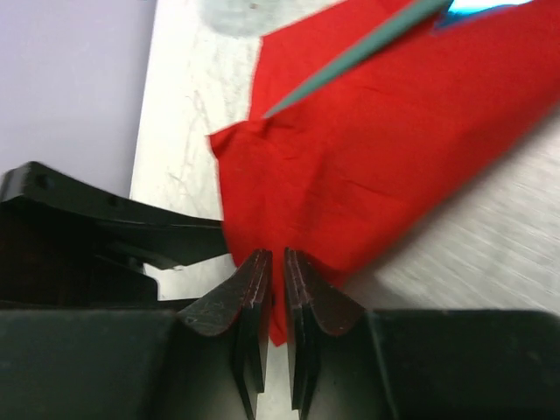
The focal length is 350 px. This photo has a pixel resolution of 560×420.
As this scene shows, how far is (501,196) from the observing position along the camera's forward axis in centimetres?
9.5

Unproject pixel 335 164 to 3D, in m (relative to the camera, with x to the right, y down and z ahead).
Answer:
(0.021, -0.017, 0.128)

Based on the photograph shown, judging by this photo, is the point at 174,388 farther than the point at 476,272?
No

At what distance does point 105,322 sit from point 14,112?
67.2 cm

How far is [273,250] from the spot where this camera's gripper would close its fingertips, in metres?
0.02

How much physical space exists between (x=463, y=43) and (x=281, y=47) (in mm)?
121

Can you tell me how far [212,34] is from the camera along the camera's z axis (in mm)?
311

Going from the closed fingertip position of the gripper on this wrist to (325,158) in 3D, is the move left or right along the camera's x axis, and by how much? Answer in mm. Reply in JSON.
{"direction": "right", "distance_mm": 21}

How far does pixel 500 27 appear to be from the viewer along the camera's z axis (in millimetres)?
90

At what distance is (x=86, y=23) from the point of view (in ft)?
1.75

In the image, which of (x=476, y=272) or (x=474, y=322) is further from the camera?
(x=476, y=272)

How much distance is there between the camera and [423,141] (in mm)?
101

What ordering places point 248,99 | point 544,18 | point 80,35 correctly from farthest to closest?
point 80,35
point 248,99
point 544,18

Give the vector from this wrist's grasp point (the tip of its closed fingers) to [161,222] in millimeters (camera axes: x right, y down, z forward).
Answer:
(-58, -12, 31)

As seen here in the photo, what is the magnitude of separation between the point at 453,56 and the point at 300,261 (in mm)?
80

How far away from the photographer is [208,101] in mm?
308

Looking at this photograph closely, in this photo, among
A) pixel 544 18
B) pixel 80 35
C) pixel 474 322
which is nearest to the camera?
pixel 474 322

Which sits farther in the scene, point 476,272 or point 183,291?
point 183,291

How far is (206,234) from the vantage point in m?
0.19

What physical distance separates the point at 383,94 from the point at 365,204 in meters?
0.04

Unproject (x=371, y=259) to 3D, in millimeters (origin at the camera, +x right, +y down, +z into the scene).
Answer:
(35, 19, 129)

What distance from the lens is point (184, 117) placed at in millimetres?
372

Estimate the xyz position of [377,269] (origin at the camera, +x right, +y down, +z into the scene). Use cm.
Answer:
(3.8, 2.3, 13.2)

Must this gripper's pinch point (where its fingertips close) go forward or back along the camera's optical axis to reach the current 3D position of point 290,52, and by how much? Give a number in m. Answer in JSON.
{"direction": "forward", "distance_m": 0.040}

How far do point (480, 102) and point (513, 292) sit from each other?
0.05m

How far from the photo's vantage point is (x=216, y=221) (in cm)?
19.0

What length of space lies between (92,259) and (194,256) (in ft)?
0.18
